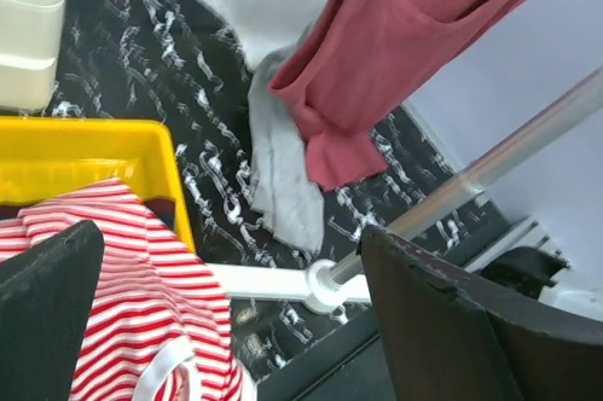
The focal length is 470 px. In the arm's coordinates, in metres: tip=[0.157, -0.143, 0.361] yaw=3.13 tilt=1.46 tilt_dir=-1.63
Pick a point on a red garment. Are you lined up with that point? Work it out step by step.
Red garment: at (403, 12)
Where the gripper would land if lowered vertically: (132, 343)
Offset right in the image: about 0.207 m
Offset up in the image: about 0.315 m
Image right, in the arm's axes = (cos(yaw), sin(yaw)) = (cos(3.13), sin(3.13)) = (-1.000, 0.012)
Image up, in the arm's axes = (-sin(yaw), cos(yaw)) = (-0.012, -1.000)
Move = offset right * image right + offset up * image up = 0.207 * (-1.000, 0.012) + 0.315 * (-0.012, -1.000) = (-0.211, -0.313) m
Goal = tip + move = (0.157, -0.143) + (-0.211, -0.313) = (-0.054, -0.456) m
Distance to move = sqrt((-0.211)^2 + (-0.313)^2) = 0.377 m
Lined up (within 0.02 m)? 0.377 >= 0.02, so no
